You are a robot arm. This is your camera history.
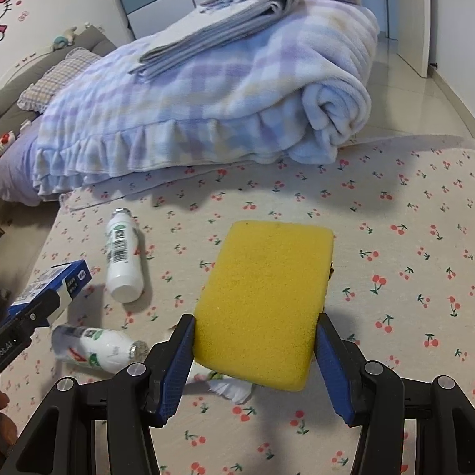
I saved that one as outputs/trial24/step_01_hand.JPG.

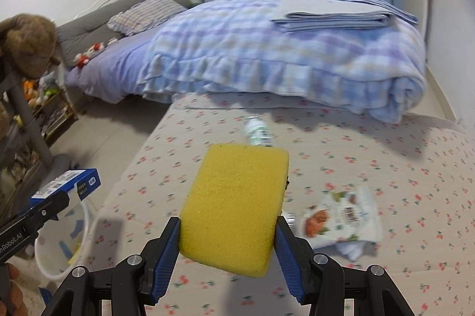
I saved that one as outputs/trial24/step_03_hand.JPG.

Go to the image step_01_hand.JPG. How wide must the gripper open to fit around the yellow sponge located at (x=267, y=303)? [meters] 0.059 m
